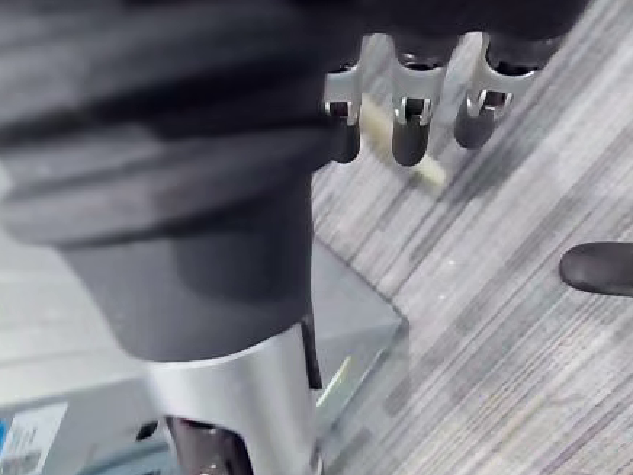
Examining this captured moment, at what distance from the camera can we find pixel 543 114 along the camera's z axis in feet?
1.955

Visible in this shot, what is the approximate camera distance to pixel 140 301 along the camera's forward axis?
0.109 meters

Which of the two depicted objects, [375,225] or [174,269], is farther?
[375,225]

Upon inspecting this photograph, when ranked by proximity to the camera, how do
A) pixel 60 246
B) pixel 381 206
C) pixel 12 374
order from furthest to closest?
pixel 381 206 → pixel 12 374 → pixel 60 246

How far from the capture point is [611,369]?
53.1 cm

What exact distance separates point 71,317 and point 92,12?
25.5 centimetres

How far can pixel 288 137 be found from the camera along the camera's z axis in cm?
8.1

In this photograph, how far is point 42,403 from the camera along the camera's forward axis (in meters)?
0.246

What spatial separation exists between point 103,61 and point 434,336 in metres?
0.650

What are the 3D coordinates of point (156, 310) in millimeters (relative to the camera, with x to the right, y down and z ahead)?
(-39, 18, 110)

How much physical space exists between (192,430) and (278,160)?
0.306 feet

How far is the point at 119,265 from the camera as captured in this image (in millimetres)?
103

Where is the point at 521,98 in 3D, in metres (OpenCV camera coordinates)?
(0.286, -0.194, 0.612)

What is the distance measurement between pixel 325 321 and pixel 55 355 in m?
0.293

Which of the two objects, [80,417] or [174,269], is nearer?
[174,269]

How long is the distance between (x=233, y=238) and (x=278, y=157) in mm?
26

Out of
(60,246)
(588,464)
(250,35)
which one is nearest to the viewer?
(250,35)

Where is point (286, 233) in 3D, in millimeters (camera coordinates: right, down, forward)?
(-7, -1, 106)

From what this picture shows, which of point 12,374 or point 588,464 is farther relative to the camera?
point 588,464

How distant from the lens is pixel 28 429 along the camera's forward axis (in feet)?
0.821

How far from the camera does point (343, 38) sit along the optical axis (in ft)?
0.219

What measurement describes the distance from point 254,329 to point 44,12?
0.256ft

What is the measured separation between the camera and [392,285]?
0.698 meters
